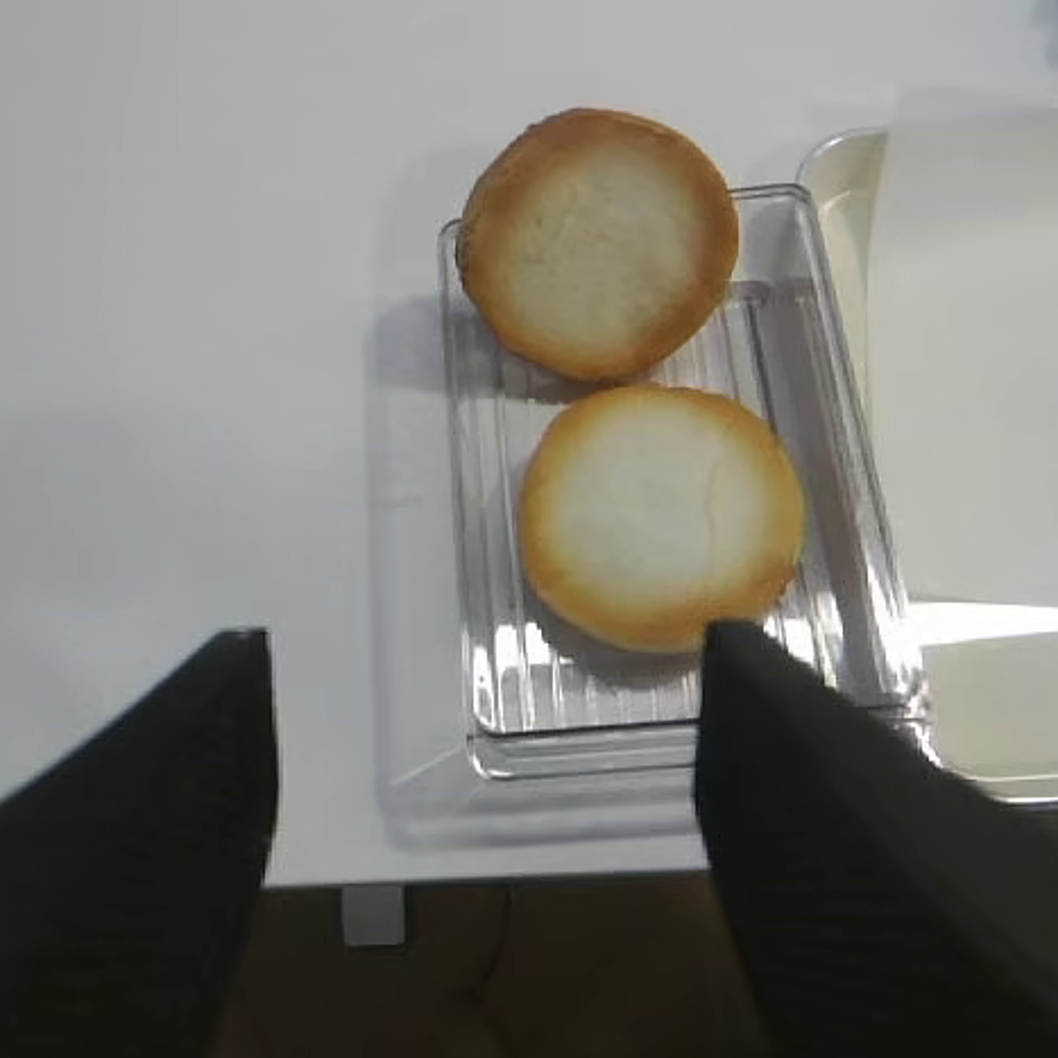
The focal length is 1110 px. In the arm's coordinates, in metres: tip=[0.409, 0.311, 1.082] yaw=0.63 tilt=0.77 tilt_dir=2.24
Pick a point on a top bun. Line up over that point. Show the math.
Top bun: pixel (601, 232)
Where the gripper would land: (505, 884)
Gap right in the image ≈ 0.038 m
Gap up in the image ≈ 0.210 m
Image right, in the arm's axes = (cos(yaw), sin(yaw)) = (cos(0.63), sin(0.63)) = (0.808, 0.589)
Image up, in the arm's axes = (-sin(yaw), cos(yaw)) = (-0.589, 0.808)
Move = gap right × image right + gap up × image up = 0.038 × (0.808, 0.589) + 0.210 × (-0.589, 0.808) = (-0.093, 0.192) m
Target = tip + move = (0.409, 0.311) + (-0.093, 0.192) = (0.316, 0.503) m
Length of the move = √((-0.093)² + 0.192²) = 0.213 m
Lined up already (within 0.02 m)? 0.213 ≥ 0.02, so no
